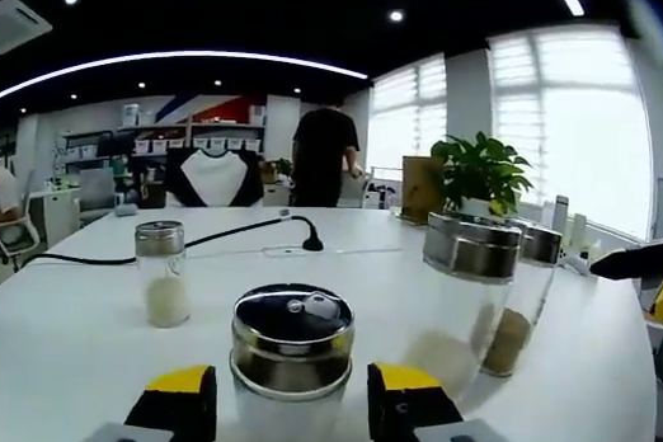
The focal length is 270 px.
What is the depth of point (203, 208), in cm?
91.0
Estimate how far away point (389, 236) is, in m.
0.623
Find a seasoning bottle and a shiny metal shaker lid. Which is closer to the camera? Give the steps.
Seasoning bottle: pixel (156, 239), depth ≈ 19.0 cm
Shiny metal shaker lid: pixel (292, 329), depth ≈ 7.9 cm
Compare the depths: 7.9 < 19.0
Closer: shiny metal shaker lid
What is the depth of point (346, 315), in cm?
8.7
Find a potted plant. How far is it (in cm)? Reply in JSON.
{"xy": [484, 183], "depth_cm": 68.6}
